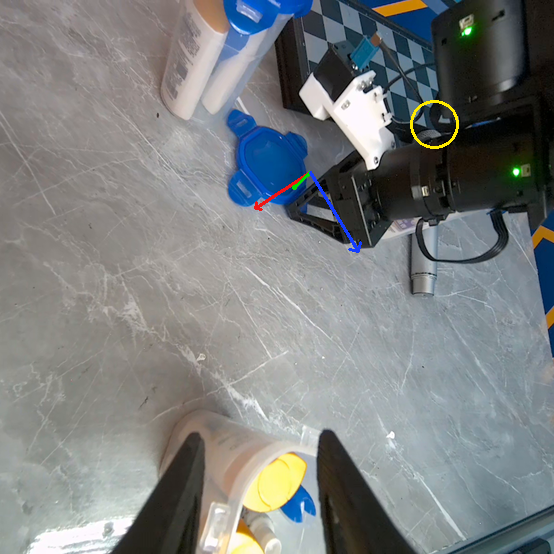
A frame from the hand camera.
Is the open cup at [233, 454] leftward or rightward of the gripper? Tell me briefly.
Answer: From what I can see, left.
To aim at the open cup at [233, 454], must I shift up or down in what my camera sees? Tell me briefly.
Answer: Down, in the camera frame.
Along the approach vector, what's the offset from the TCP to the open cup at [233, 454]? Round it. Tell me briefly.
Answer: It's 4 centimetres.
